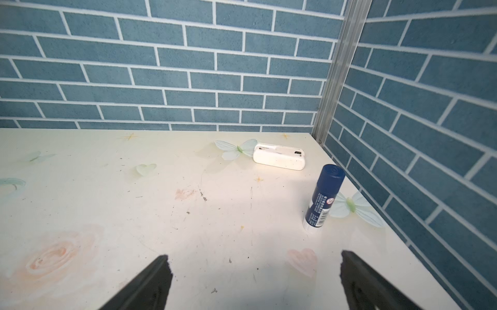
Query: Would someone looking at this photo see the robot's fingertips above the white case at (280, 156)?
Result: no
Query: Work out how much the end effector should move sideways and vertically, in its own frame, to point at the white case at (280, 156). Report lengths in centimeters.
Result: right by 5.7 / down by 6.3
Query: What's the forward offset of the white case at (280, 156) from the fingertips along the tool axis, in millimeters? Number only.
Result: 260
